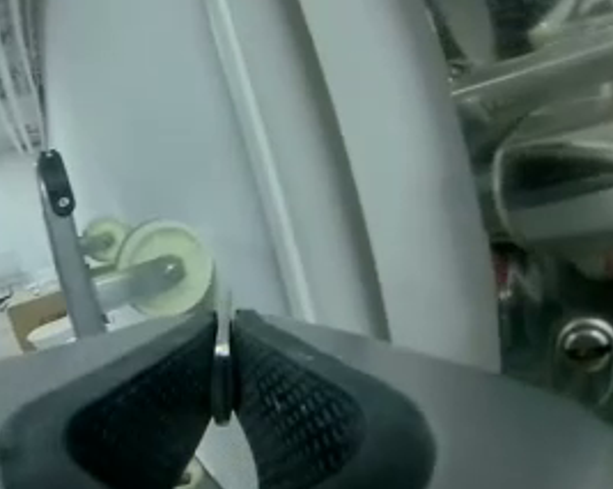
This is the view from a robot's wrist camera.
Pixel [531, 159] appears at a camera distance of 4.3 inches.
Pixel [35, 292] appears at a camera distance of 102.2 inches.
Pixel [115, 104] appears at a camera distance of 22.5 inches.
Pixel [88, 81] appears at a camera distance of 28.6 inches.
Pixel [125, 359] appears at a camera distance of 2.8 inches.
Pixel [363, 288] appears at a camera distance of 9.1 inches.
